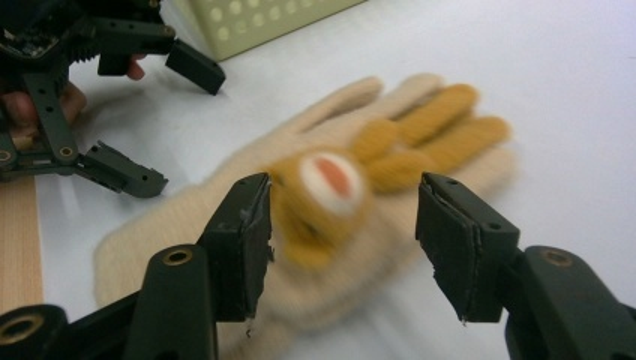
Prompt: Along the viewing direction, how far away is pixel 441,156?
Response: 17.1 centimeters.

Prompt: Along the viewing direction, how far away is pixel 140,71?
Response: 22.4 centimeters.

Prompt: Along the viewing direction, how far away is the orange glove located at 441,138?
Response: 18.1 centimeters.

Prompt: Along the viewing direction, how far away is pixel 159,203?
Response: 19.0 centimeters.

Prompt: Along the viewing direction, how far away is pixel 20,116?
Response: 15.8 centimeters.

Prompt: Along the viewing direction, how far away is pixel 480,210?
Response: 7.7 centimeters.

